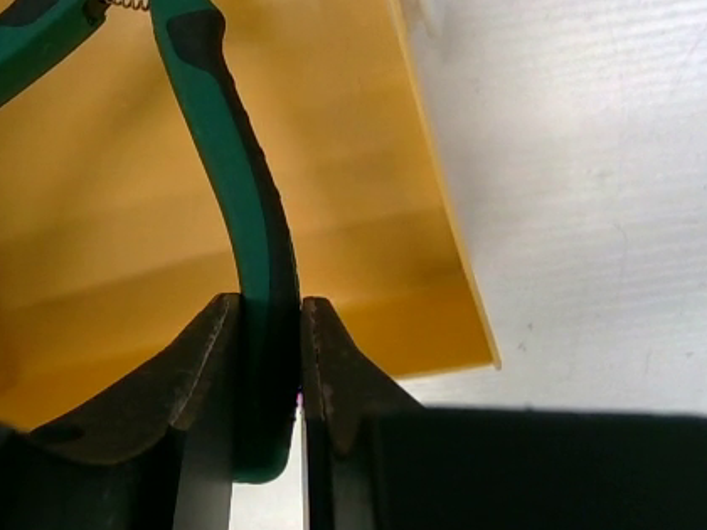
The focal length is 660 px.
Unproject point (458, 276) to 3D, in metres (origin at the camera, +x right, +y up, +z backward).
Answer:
(0.034, -0.004, -0.223)

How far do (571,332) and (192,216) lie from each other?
0.134 m

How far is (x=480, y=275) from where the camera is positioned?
224 millimetres

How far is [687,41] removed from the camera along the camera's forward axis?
0.198 meters

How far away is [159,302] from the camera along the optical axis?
0.234 m

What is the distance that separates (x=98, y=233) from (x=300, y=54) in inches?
3.75

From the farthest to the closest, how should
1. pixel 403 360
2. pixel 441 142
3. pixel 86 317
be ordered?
1. pixel 86 317
2. pixel 441 142
3. pixel 403 360

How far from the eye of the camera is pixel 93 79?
21.3 cm

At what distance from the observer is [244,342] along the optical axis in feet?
0.457

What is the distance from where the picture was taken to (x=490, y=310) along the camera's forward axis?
0.228 meters

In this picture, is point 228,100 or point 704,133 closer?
point 228,100

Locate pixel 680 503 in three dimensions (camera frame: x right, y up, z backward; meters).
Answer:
(0.016, -0.011, -0.033)

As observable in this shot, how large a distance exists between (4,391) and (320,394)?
8.01 inches

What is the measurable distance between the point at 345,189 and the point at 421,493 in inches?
7.41

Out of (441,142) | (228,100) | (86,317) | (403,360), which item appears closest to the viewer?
(228,100)

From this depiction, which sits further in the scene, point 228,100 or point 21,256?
point 21,256

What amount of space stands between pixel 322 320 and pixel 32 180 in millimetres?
152

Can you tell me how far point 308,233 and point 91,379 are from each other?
0.323 feet

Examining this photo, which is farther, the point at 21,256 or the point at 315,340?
the point at 21,256

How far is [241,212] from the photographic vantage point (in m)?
0.141

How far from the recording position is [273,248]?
5.55 inches

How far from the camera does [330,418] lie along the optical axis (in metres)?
0.080

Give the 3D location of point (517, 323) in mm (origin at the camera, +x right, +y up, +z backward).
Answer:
(55, -20, -228)
